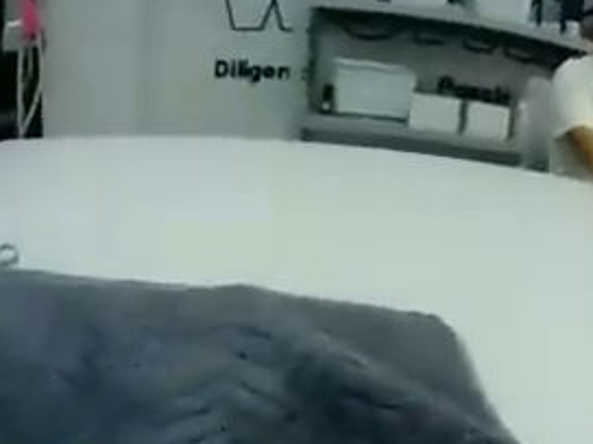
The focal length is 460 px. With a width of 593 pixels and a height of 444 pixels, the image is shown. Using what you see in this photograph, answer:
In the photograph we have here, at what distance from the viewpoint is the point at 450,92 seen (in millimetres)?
2484

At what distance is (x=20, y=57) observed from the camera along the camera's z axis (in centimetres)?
234.6

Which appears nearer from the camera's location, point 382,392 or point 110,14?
point 382,392

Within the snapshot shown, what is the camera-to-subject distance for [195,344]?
9.19 inches

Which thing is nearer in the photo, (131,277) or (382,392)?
(382,392)

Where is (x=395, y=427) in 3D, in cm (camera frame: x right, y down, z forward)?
(3.6, 7.5, 15.4)

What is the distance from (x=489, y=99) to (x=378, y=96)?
767 millimetres

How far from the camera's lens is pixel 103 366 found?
212 mm

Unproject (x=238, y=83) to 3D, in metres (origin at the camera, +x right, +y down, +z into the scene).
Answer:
(-0.344, -0.818, 2.621)

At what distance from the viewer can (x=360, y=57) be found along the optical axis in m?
2.485

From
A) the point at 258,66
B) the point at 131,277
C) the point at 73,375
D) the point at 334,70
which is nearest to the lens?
the point at 73,375

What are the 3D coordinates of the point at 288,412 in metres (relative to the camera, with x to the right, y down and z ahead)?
(-0.004, 0.078, 0.179)

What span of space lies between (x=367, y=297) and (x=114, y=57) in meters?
2.669

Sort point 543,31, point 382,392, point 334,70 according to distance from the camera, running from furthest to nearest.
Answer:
point 334,70, point 543,31, point 382,392

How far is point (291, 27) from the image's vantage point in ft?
8.180

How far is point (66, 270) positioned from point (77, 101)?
103.09 inches

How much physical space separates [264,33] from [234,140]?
1762 millimetres

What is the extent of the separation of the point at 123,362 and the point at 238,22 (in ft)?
8.594

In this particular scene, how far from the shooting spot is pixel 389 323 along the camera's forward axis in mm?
250

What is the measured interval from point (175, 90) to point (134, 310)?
2596 millimetres

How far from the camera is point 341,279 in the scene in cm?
33.8

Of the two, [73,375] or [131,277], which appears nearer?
[73,375]

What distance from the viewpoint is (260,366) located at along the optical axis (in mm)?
213
